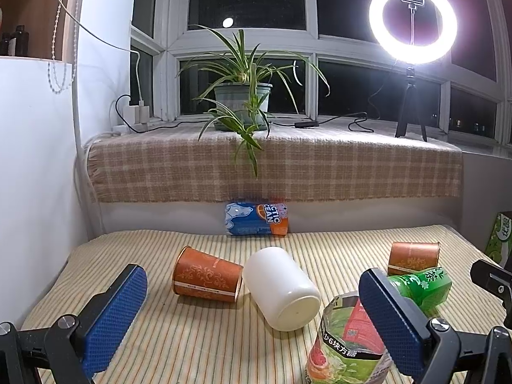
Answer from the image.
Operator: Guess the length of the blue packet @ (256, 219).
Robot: 12 centimetres
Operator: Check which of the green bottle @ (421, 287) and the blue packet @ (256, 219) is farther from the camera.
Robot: The blue packet
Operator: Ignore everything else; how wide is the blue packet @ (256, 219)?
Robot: 7 centimetres
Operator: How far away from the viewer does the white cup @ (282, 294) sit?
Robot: 27 centimetres
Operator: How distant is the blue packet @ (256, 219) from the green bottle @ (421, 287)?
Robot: 32 centimetres
